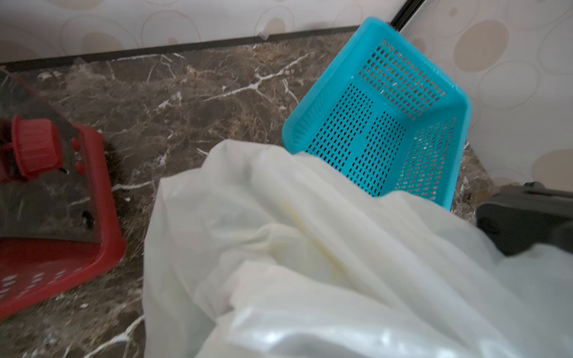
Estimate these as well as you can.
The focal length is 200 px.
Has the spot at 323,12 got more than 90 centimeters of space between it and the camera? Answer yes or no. No
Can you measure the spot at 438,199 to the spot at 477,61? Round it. 46 centimeters
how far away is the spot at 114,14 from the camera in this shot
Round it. 32 centimeters
